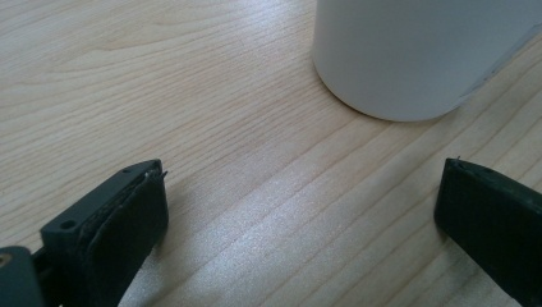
- Give me the range from the camera to the surface at (372, 101).
A. 217 millimeters
B. 112 millimeters
C. 819 millimeters
D. 422 millimeters
- B.
- What's the depth to the surface at (403, 125)?
A. 22 millimeters
B. 120 millimeters
C. 68 millimeters
D. 39 millimeters
- B.
- Report the depth value at the surface at (345, 246).
A. 98 millimeters
B. 203 millimeters
C. 48 millimeters
- A.
- Which of these is closer to the viewer: the surface at (174, 276) or the surface at (325, 69)?
A. the surface at (174, 276)
B. the surface at (325, 69)
- A.
- Depth to the surface at (111, 282), please.
A. 16 millimeters
B. 62 millimeters
C. 31 millimeters
- B.
- So how far away from us is the surface at (220, 146) in this picture?
A. 115 millimeters
B. 76 millimeters
- A.
- What is the Euclidean distance between the surface at (403, 125) and the surface at (111, 282)?
A. 523 millimeters
B. 56 millimeters
C. 248 millimeters
D. 117 millimeters
- D.
- Calculate the distance from the surface at (220, 146) to the surface at (174, 276).
A. 51 millimeters
B. 33 millimeters
- A.
